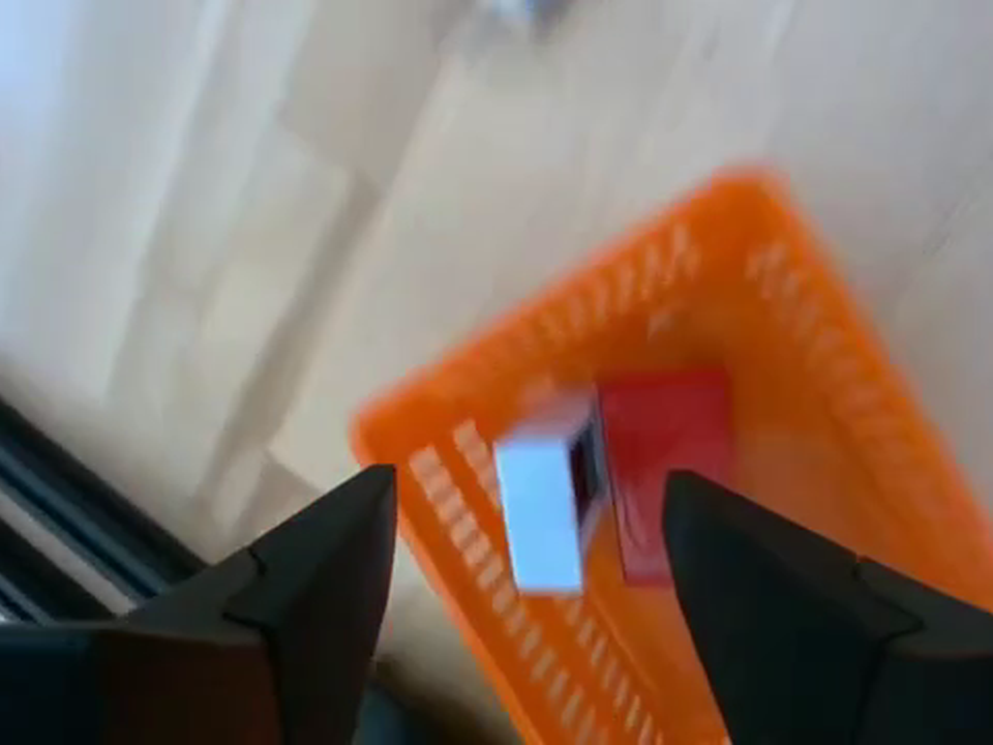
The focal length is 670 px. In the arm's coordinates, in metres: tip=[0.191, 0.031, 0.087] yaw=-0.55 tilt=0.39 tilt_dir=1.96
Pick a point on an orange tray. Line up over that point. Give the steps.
Orange tray: at (834, 311)
Where the gripper would land: (568, 448)
Offset right in the picture ≈ 0.051 m
Offset up in the picture ≈ 0.029 m
Picture right, in the arm's axes = (cos(yaw), sin(yaw)) = (cos(-0.55), sin(-0.55)) = (0.853, -0.523)
Picture up, in the arm's axes = (-sin(yaw), cos(yaw)) = (0.523, 0.853)
Move = offset right * picture right + offset up * picture up = 0.051 * (0.853, -0.523) + 0.029 * (0.523, 0.853) = (0.059, -0.002) m
Target = tip + move = (0.191, 0.031) + (0.059, -0.002) = (0.250, 0.029) m
Distance to move = sqrt(0.059^2 + (-0.002)^2) = 0.059 m
Lined up to begin with (within 0.02 m)? 0.059 >= 0.02, so no
